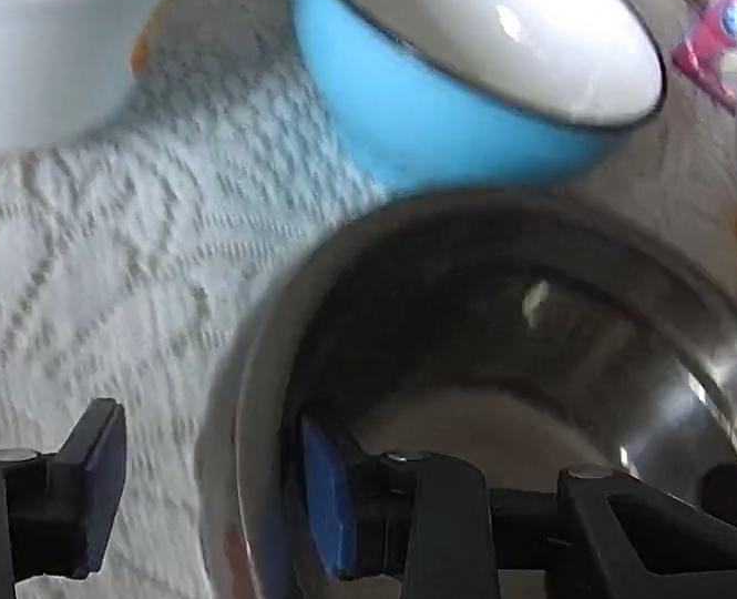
* **camera proximity the point at x=44, y=3 vs the point at x=88, y=281:** The point at x=44, y=3.
* **camera range to the point at x=663, y=579:** 7.6 centimeters.
* **the point at x=110, y=142 to the point at x=652, y=271 dist:** 17.4 centimeters.
* **estimated depth of the point at x=710, y=41:** 44.1 centimeters.
* **the point at x=652, y=271 vs the point at x=156, y=120 farther:** The point at x=156, y=120.
* **distance camera to the point at x=110, y=142:** 26.0 centimeters.
